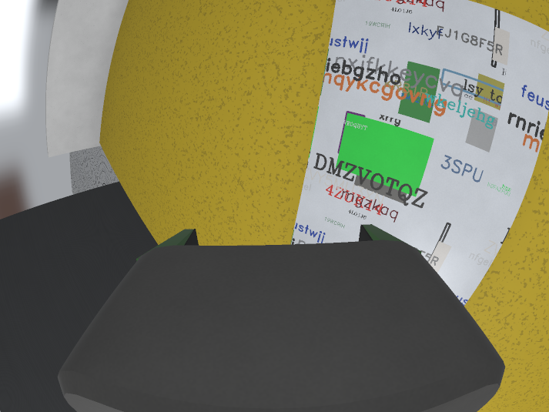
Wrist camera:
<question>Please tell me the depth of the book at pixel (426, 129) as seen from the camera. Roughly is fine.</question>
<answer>I'd estimate 13 cm.</answer>
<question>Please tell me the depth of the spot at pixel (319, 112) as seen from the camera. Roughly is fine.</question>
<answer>I'd estimate 16 cm.</answer>
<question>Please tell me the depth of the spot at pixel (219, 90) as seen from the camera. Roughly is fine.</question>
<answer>I'd estimate 22 cm.</answer>
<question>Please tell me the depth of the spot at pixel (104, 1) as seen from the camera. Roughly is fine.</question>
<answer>I'd estimate 25 cm.</answer>
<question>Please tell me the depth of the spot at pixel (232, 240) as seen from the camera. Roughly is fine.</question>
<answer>I'd estimate 27 cm.</answer>
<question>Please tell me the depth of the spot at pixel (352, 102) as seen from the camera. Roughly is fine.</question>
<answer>I'd estimate 15 cm.</answer>
